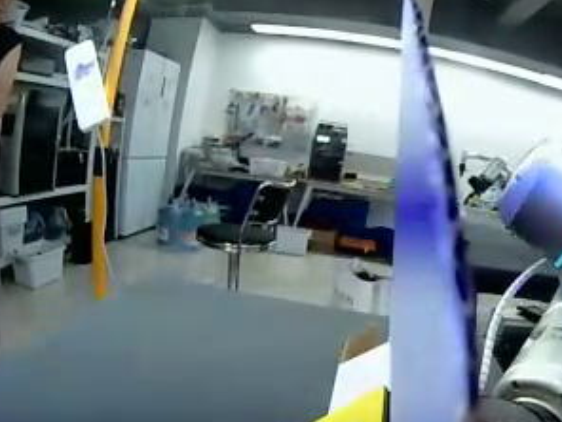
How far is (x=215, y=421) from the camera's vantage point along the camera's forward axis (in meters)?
0.379

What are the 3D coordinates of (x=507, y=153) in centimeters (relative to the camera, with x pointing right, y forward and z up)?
(279.0, 441.9, 78.7)

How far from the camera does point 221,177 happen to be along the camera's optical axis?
472.7 centimetres

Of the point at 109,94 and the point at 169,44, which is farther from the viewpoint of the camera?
the point at 169,44

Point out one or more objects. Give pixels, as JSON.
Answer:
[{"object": "panel", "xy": [433, 276]}]

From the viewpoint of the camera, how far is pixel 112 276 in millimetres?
2911

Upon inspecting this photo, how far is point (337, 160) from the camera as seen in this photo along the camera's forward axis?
14.400ft

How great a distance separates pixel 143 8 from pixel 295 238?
359.5cm

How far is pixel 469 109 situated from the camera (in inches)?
177.53

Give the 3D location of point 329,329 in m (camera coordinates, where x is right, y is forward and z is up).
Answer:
(0.075, 0.637, -0.194)

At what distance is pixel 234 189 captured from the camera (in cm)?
468.7

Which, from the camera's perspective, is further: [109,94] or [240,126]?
[240,126]

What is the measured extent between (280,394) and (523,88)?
529.9cm

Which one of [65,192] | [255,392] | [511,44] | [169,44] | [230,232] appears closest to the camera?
[255,392]

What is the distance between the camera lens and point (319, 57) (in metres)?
4.876

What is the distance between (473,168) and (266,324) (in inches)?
175.64

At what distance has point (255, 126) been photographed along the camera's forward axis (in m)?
5.076

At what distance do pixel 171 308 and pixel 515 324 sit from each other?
72.80 inches
